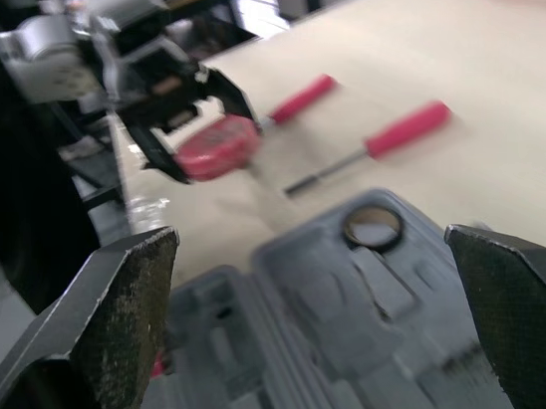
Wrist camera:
1. Estimate, in the real 3D scene, the distance from the surface at <197, 313> to the surface at <98, 42>. Tell me briefly.
Around 20.1 cm.
2. I'm wondering how far the surface at <145, 93> is from the surface at <103, 343>. Answer in a sentence.
I get 26.6 cm.
3. Estimate the distance from the camera to the surface at <216, 332>. Answer in a sentence.
Its depth is about 26.0 cm.
4. how far away is the surface at <425, 124> from the camera in this shot
Tell me briefly.
Roughly 34.3 cm.
5. quick q: the surface at <103, 343> under 3 cm from the cam? Answer yes or no.
no
6. Of the surface at <180, 366> and the surface at <145, 93>, which sits deeper in the scene? Tell me briefly.
Looks like the surface at <145, 93>.
7. Say how far the surface at <425, 124> is from the surface at <180, 366>. Tell me briefly.
approx 27.7 cm
8. Along the viewing direction, how far away is the surface at <197, 313>? Tell me briefly.
Looks like 27.7 cm.
